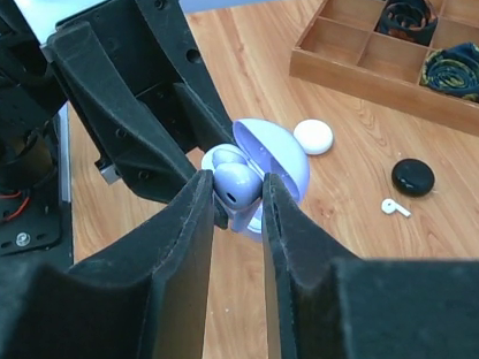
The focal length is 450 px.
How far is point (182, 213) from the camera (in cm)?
10.5
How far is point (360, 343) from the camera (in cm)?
3.2
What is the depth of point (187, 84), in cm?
23.3
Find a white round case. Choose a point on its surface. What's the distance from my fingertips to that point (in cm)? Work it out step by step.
Where the fingertips would meet: at (238, 183), depth ≈ 14.9 cm
White round case: at (314, 136), depth ≈ 55.4 cm
Ahead = object depth − fingertip depth = 55.4 − 14.9 = 40.5 cm
Right of the fingertips ≈ 7.7 cm
Down from the fingertips ≈ -0.5 cm
Straight-line distance = √(ahead² + right² + down²) = √(40.5² + 7.7² + (-0.5)²) = 41.2 cm
